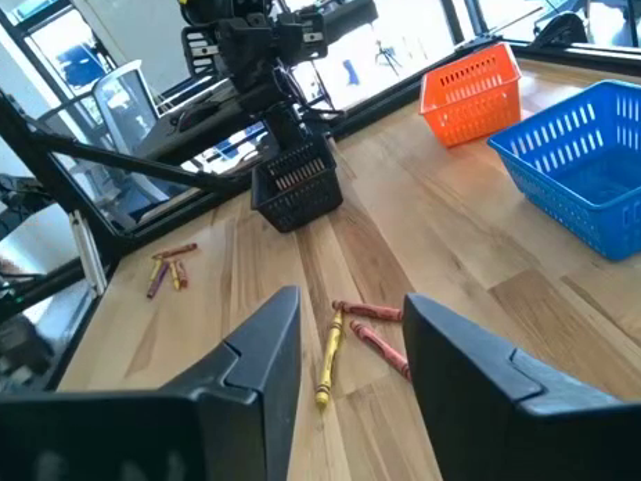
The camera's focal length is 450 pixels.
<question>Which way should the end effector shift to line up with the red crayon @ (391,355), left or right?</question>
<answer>Right</answer>
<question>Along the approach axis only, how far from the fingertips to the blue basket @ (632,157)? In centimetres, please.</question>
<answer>26.4 cm</answer>
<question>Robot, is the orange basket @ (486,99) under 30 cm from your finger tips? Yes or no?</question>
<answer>No</answer>
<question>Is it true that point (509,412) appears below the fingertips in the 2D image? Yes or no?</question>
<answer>Yes</answer>
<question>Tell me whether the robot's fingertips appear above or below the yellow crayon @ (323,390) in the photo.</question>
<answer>Above</answer>
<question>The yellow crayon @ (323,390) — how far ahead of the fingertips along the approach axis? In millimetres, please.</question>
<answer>159 mm</answer>
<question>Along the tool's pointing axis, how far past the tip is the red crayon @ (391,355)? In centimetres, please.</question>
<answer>16.6 cm</answer>
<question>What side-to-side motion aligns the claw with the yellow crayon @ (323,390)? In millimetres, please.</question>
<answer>Left 10 mm</answer>
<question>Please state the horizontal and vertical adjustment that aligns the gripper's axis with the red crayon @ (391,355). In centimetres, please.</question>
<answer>Right 3.7 cm, then down 13.4 cm</answer>
